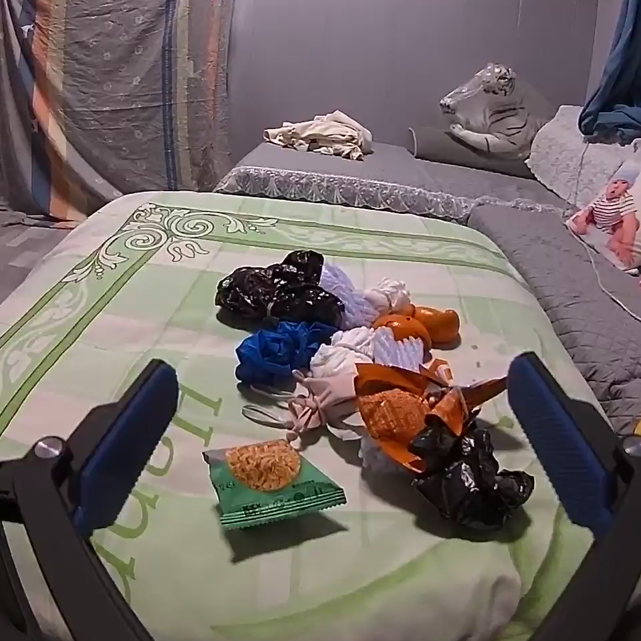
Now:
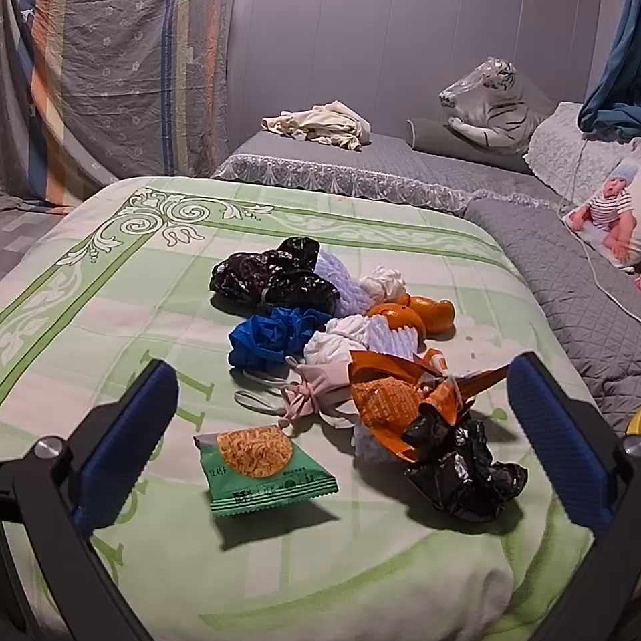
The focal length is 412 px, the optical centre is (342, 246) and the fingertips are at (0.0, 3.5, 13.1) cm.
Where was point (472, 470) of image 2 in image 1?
[478, 478]
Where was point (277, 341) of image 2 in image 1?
[284, 355]
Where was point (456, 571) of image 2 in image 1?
[465, 578]
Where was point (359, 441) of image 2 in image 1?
[366, 453]
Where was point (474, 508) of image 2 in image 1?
[481, 517]
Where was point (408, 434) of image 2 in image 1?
[414, 445]
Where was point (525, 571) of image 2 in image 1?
[532, 577]
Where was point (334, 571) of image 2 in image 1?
[344, 581]
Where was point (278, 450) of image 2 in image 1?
[287, 464]
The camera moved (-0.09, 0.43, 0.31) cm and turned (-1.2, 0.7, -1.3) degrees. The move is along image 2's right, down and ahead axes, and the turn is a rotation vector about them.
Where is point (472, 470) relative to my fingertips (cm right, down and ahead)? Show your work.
Match in image 1: (478, 478)
Lens distortion: too large to triangulate
Estimated depth: about 22.9 cm
Right of the camera: about 8.4 cm
Down from the camera: about 14.5 cm
Offset = (right, down, depth) - fingertips = (8.4, 14.5, 22.9) - (0.0, 3.5, 13.1) = (8.4, 11.0, 9.8) cm
Between the fingers? no
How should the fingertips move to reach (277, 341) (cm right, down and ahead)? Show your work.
Match in image 1: (284, 355)
Lens distortion: small
With the camera's turn undone = (284, 355) rotated by (1.2, -0.7, 1.3) degrees = (277, 345)
Parallax in y = 345 - 341 = 4 px, too small to triangulate
Estimated depth: about 35.9 cm
Right of the camera: about -5.8 cm
Down from the camera: about 8.6 cm
Offset = (right, down, depth) - fingertips = (-5.8, 8.6, 35.9) - (0.0, 3.5, 13.1) = (-5.8, 5.1, 22.8) cm
Between the fingers? no
